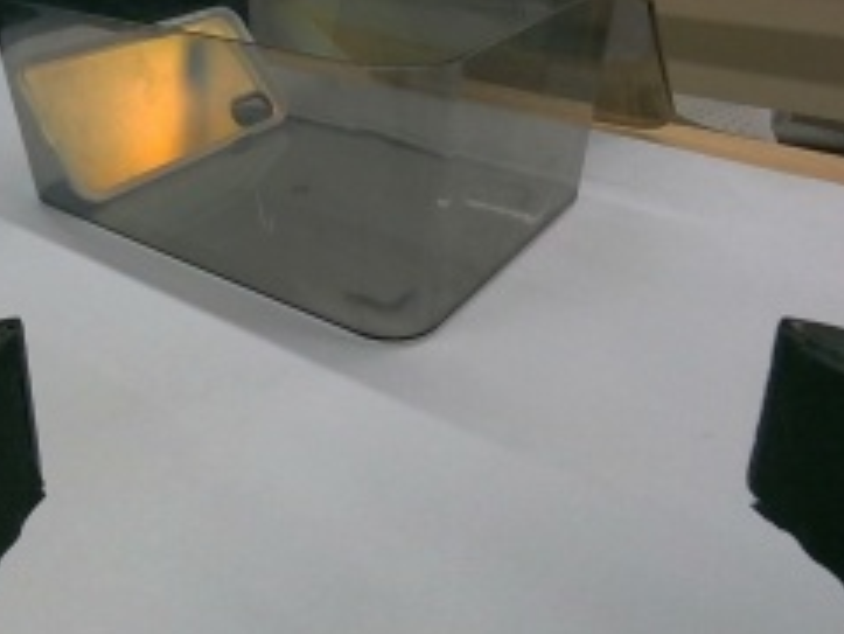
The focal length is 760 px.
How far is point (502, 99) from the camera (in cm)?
25.2
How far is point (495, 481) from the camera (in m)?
0.215
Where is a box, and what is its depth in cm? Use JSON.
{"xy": [306, 106], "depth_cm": 23.7}
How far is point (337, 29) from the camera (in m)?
0.420
